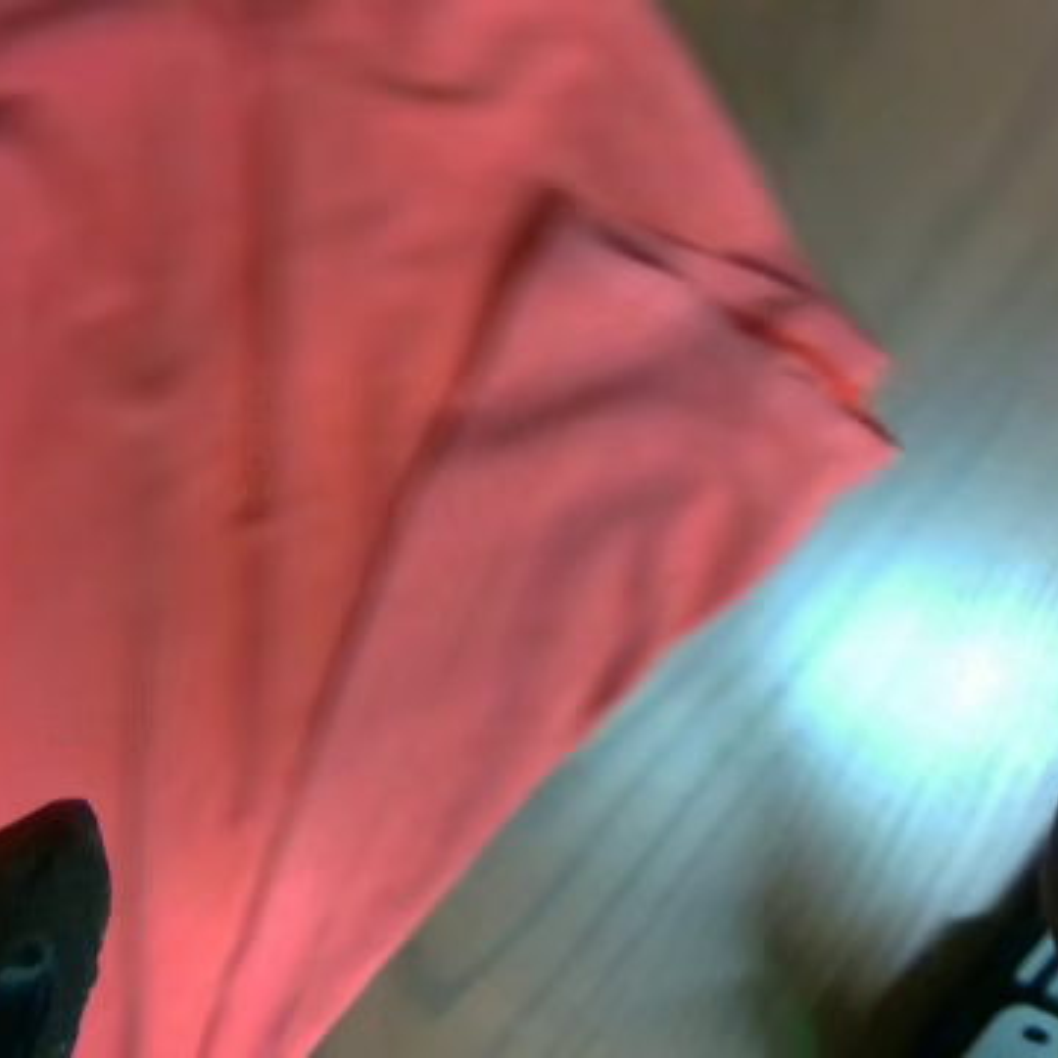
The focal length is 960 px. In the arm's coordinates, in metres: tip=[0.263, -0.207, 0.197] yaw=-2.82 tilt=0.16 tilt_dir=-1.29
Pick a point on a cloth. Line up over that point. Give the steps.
Cloth: at (260, 371)
Spot straight below the gripper: (566, 457)
Gap right in the image ≈ -0.093 m
Gap up in the image ≈ 0.027 m
Image right, in the arm's axes = (cos(yaw), sin(yaw)) = (cos(-2.82), sin(-2.82)) = (-0.949, -0.316)
Image up, in the arm's axes = (-sin(yaw), cos(yaw)) = (0.316, -0.949)
Move = gap right × image right + gap up × image up = -0.093 × (-0.949, -0.316) + 0.027 × (0.316, -0.949) = (0.097, 0.004) m
Target = tip + move = (0.263, -0.207) + (0.097, 0.004) = (0.360, -0.203) m
Distance to move = √(0.097² + 0.004²) = 0.097 m
Lined up to begin with (within 0.02 m)? 0.097 ≥ 0.02, so no
